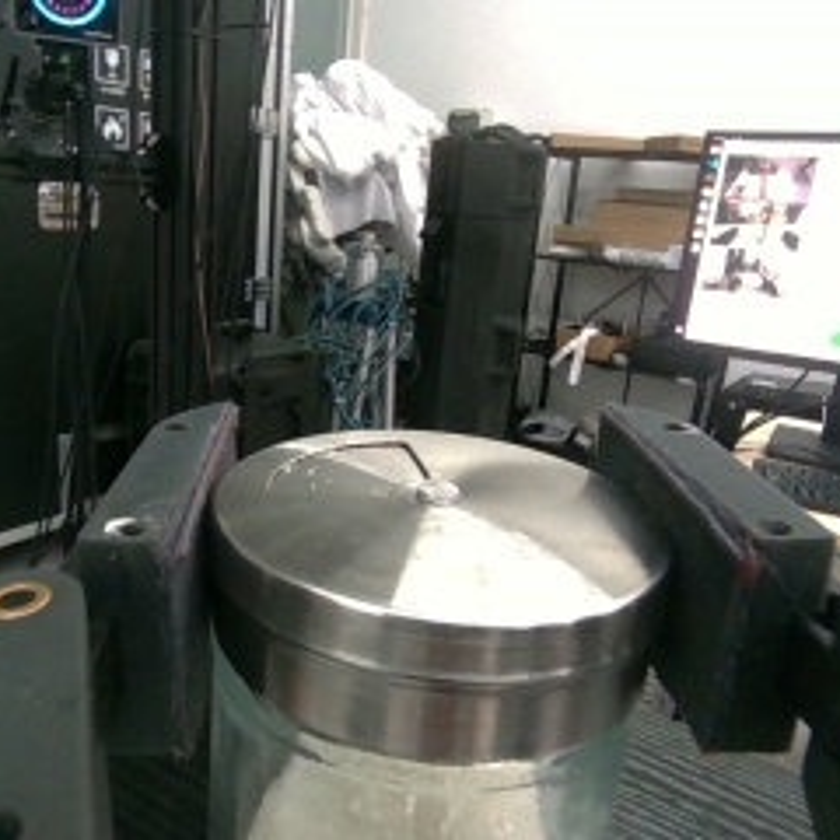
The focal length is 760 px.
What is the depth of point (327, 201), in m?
2.549
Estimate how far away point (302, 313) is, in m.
2.590
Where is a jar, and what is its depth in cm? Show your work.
Pixel: (435, 565)
Opposite edges: (215, 635), (652, 635)
Size in pixels = 652 - 215 = 437 px
Actual size ≈ 4.4 cm
Depth = focal length × actual size / size in pixels = 760 × 4.4 / 437 = 7.7 cm
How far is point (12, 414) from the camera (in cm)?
181.1
